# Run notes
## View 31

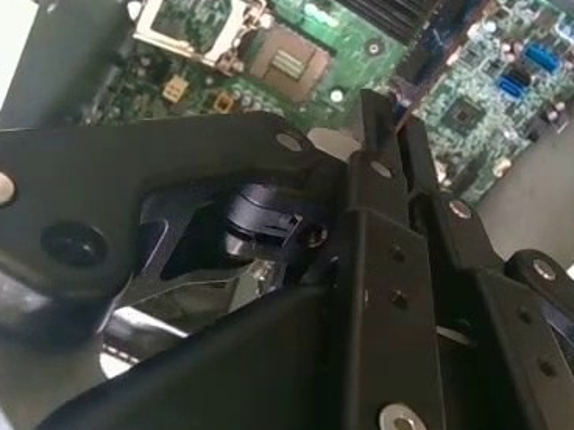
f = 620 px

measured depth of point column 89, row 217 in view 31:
3.1 in
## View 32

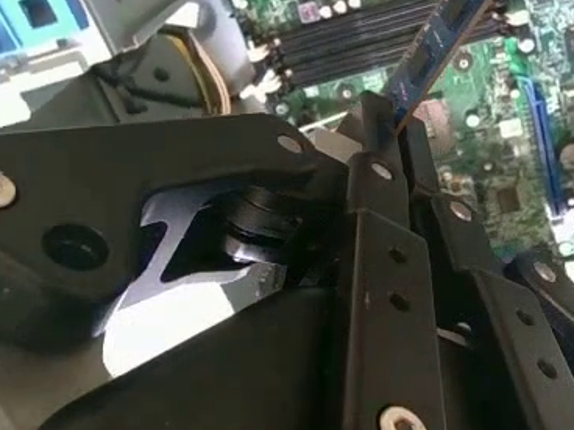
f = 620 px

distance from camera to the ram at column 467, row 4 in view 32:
5.3 in
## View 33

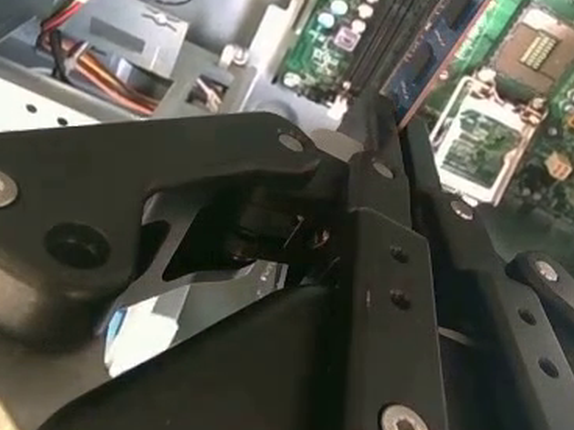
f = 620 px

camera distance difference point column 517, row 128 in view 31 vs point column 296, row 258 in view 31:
10.5 in
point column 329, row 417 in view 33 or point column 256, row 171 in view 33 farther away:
point column 256, row 171 in view 33
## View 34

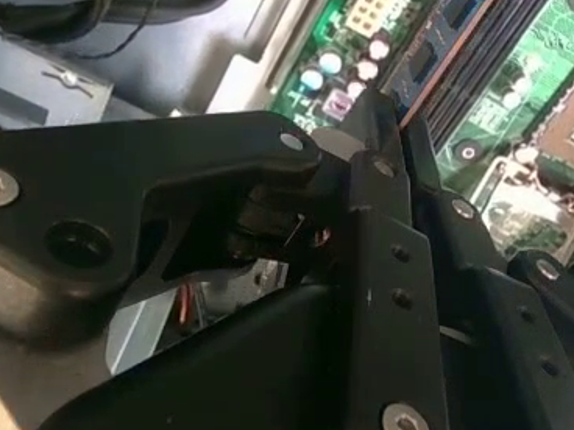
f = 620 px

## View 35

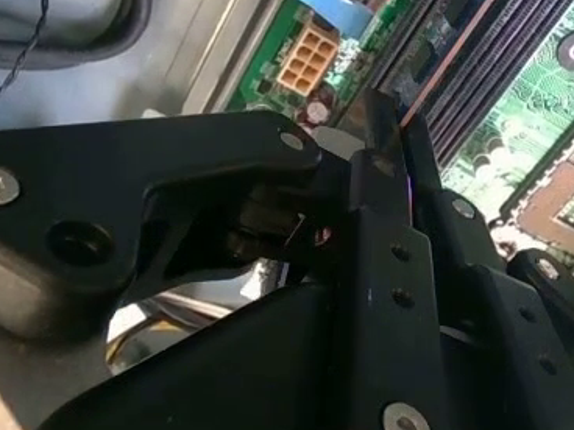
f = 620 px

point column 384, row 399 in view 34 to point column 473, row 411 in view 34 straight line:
0.7 in
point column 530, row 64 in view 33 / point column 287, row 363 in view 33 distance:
11.6 in
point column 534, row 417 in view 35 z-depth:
2.8 in
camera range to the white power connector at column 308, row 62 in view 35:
6.6 in
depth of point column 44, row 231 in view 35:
2.8 in
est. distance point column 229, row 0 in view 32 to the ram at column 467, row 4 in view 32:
10.0 in
